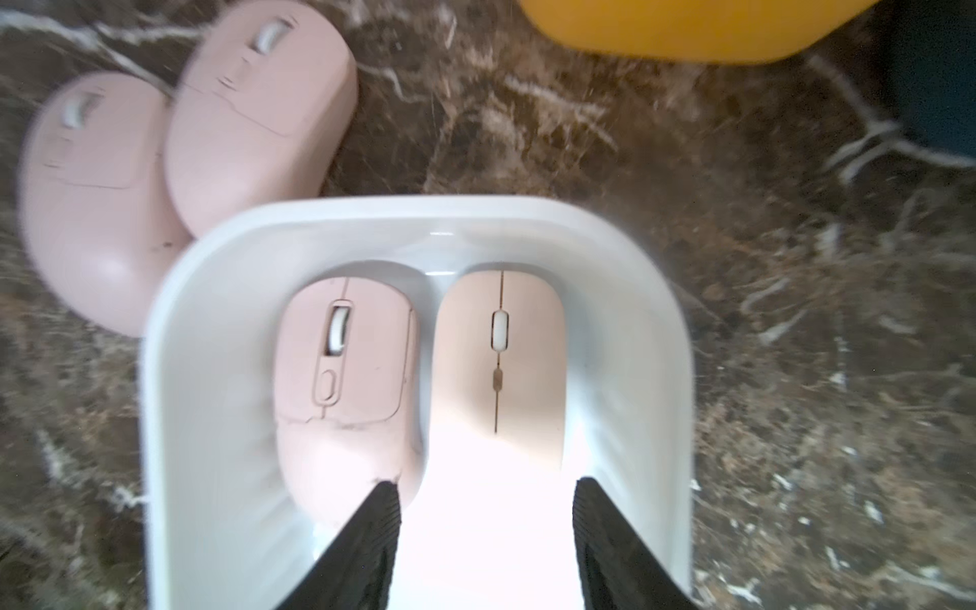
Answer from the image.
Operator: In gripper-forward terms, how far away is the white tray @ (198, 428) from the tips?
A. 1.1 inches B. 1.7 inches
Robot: A. 1.1 inches
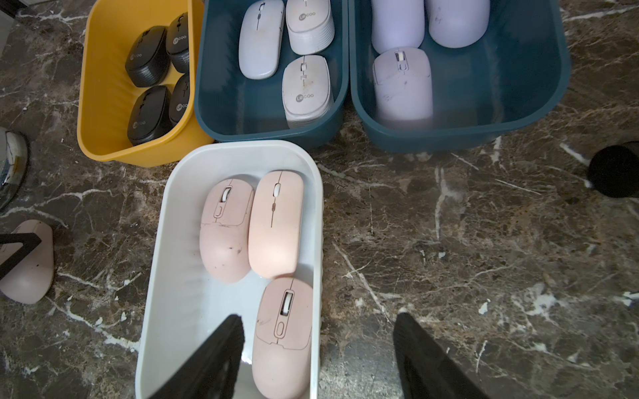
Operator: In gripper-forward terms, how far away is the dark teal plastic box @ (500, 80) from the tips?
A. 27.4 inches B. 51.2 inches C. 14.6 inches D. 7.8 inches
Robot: D. 7.8 inches
